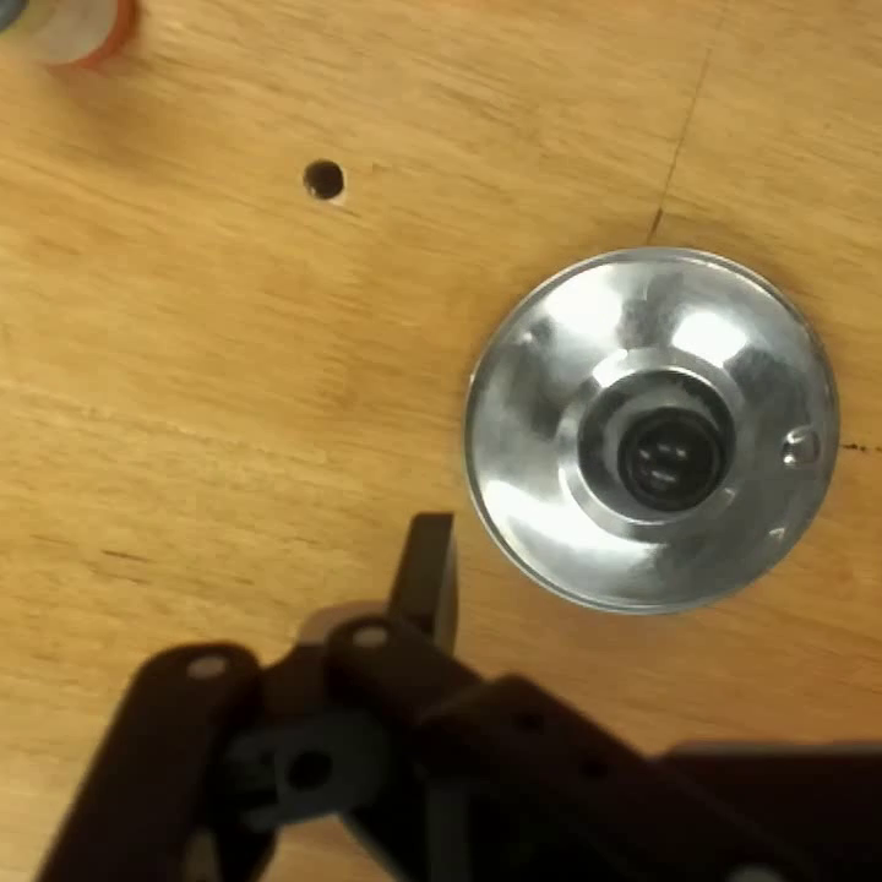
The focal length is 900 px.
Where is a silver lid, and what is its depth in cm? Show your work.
Pixel: (651, 430)
Opposite edges: (464, 429), (838, 429)
Size in pixels = 838 - 464 = 374 px
True size ~ 9.0 cm
Distance from the camera = focal length * true size / size in pixels = 900 * 9.0 / 374 = 21.7 cm
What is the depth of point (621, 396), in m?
0.201
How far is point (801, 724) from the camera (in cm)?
25.3
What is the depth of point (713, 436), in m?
0.200
